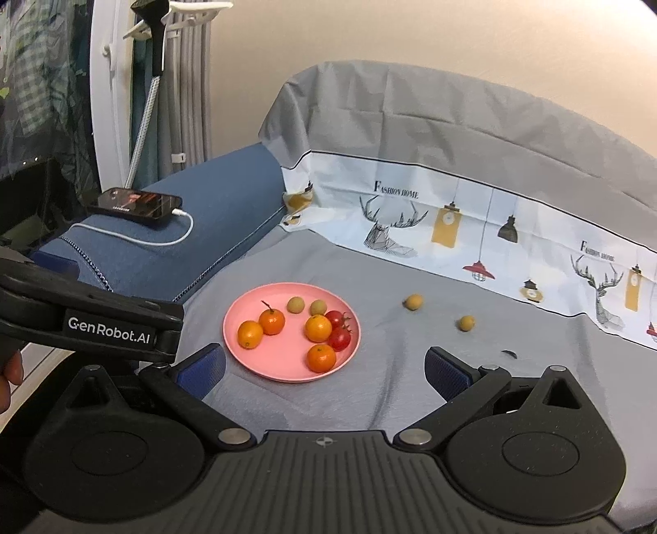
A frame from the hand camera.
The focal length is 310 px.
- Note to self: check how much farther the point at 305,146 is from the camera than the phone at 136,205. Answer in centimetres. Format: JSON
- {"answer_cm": 33.2}
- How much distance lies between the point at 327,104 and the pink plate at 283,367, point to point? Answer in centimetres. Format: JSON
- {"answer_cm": 64.7}
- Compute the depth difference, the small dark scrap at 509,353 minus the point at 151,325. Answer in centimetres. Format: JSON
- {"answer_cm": 34.2}
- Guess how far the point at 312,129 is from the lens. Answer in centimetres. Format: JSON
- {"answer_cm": 73.0}
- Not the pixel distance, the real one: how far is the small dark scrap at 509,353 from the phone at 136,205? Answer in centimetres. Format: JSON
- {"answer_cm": 64.9}
